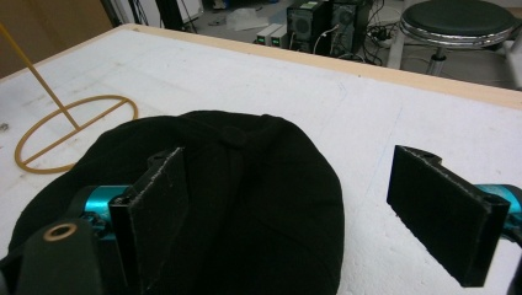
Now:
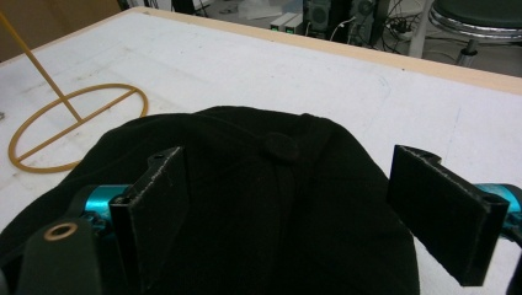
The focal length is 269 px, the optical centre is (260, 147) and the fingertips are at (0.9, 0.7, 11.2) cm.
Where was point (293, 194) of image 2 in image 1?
[242, 170]
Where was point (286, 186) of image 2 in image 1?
[236, 164]
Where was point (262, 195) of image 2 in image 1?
[218, 171]
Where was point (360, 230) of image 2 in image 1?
[300, 199]
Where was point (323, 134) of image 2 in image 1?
[273, 128]
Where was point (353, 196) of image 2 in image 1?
[297, 175]
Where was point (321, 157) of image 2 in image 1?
[272, 147]
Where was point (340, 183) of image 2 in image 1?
[287, 166]
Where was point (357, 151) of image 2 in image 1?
[303, 142]
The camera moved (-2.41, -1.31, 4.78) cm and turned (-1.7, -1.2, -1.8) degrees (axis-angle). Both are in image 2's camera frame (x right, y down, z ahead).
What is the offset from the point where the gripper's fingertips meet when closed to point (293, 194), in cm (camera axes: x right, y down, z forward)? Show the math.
Same point in image 1: (242, 170)
Lens distortion: small
Without the rotation = (242, 170) rotated by (1.7, 1.2, 1.8) degrees = (247, 161)
Shift in x = 247 - 293 = -46 px
Pixels from centre = 247 - 260 = -13 px
Depth = (focal length * move right - pixels from centre * move ahead) / shift = (269 * (-2.41) - (-13) * 4.78) / (-46) = (-648.29 - (-62.14)) / (-46) = -586.15 / (-46) = 12.7 cm
Right of the camera = (x - centre x) * depth / focal length = (293 - 260) * 12.7 / 269 = 1.6 cm
Down from the camera = (y - centre y) * depth / focal length = (194 - 147) * 12.7 / 269 = 2.2 cm
Offset = (right, down, depth) - fingertips = (1.6, 2.2, 12.7) - (0.9, 0.7, 11.2) = (0.7, 1.5, 1.5) cm
Would closing now pinch that exact spot? no
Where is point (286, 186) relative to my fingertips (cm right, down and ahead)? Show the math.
Same point in image 1: (236, 164)
Lens distortion: small
Without the rotation = (236, 164) rotated by (1.7, 1.2, 1.8) degrees = (241, 155)
Shift in x = 241 - 286 = -45 px
Pixels from centre = 241 - 260 = -19 px
Depth = (focal length * move right - pixels from centre * move ahead) / shift = (269 * (-2.41) - (-19) * 4.78) / (-45) = (-648.29 - (-90.82)) / (-45) = -557.47 / (-45) = 12.4 cm
Right of the camera = (x - centre x) * depth / focal length = (286 - 260) * 12.4 / 269 = 1.2 cm
Down from the camera = (y - centre y) * depth / focal length = (186 - 147) * 12.4 / 269 = 1.8 cm
Offset = (right, down, depth) - fingertips = (1.2, 1.8, 12.4) - (0.9, 0.7, 11.2) = (0.3, 1.1, 1.2) cm
Would closing now pinch that exact spot? maybe
